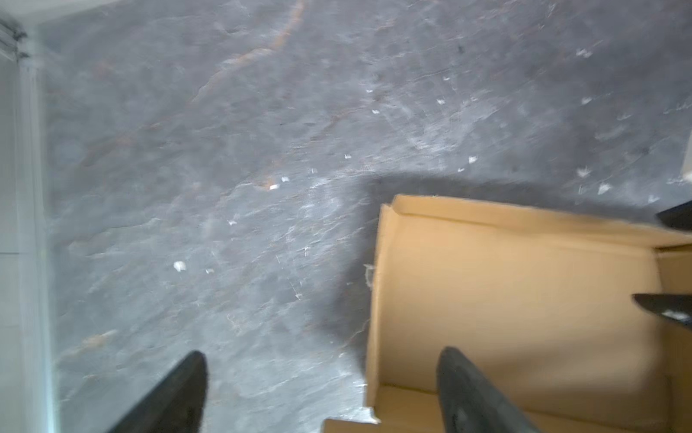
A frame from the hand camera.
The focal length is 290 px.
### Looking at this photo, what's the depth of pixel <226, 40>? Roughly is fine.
~333 mm

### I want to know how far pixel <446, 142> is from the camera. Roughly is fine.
~323 mm

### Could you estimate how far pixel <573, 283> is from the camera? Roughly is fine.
~307 mm

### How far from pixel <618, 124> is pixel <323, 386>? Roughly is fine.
~398 mm

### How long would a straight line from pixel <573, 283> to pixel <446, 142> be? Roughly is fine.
~178 mm

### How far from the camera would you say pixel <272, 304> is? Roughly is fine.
~301 mm

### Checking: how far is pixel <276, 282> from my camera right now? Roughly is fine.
~304 mm

